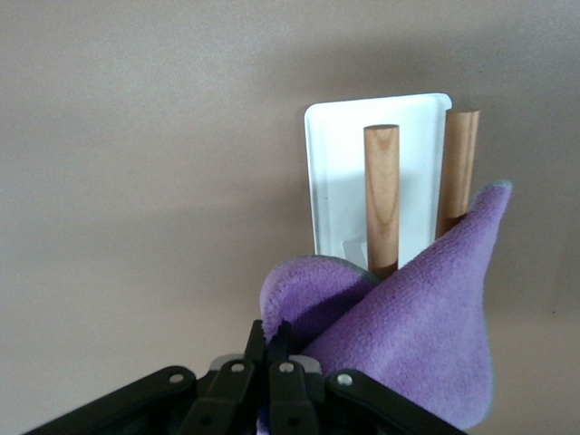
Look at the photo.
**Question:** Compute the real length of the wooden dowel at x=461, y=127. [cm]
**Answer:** 5.8 centimetres end to end.

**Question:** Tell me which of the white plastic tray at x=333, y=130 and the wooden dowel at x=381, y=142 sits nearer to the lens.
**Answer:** the wooden dowel

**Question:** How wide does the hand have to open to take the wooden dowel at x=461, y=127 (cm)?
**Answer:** I'd estimate 1.4 centimetres.

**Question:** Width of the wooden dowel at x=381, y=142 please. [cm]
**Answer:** roughly 1.4 centimetres

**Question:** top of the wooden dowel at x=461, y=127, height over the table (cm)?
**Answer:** It reaches 10.6 centimetres.

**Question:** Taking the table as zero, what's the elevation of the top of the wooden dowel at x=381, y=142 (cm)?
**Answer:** Its top is 13.0 centimetres up.

